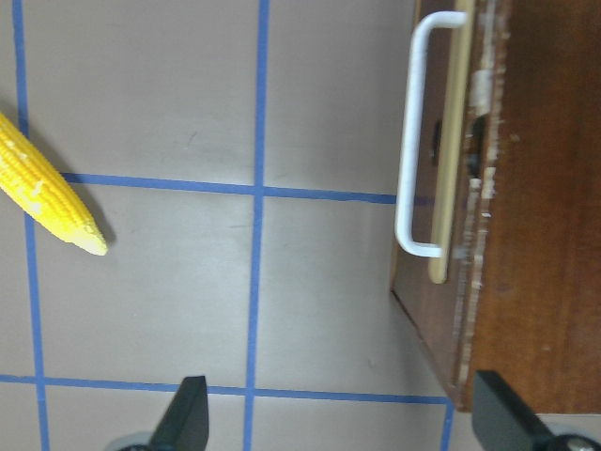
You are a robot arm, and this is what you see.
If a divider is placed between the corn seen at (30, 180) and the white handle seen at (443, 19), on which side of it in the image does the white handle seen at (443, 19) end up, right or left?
Right

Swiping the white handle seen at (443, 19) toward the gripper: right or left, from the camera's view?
Left

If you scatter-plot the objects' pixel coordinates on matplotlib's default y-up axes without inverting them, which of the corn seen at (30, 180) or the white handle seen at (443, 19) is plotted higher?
The corn

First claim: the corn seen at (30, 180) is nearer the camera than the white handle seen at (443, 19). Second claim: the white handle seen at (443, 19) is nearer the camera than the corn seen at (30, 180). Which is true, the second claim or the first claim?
The second claim

